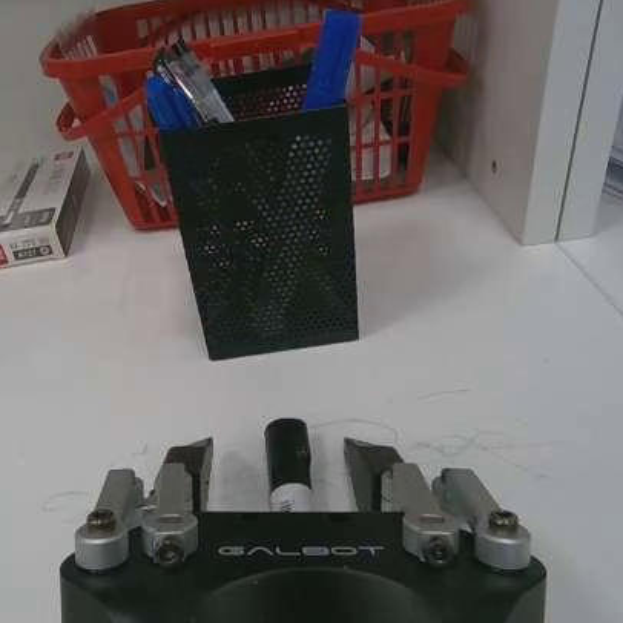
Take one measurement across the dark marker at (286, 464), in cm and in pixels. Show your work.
Real span ≈ 1.4 cm
Edges: (267, 466), (310, 463)
Apparent span = √((310 - 267)² + (466 - 463)²) = 43 px
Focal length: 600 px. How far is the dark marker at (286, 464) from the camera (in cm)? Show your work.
Depth = focal length · real span / apparent span = 600 · 1.4 / 43 = 19.5 cm
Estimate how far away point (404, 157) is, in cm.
35.8
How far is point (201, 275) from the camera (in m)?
0.243
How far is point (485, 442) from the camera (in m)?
0.215
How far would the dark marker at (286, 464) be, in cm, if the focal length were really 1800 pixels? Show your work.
Depth = focal length · real span / apparent span = 1800 · 1.4 / 43 = 58.6 cm
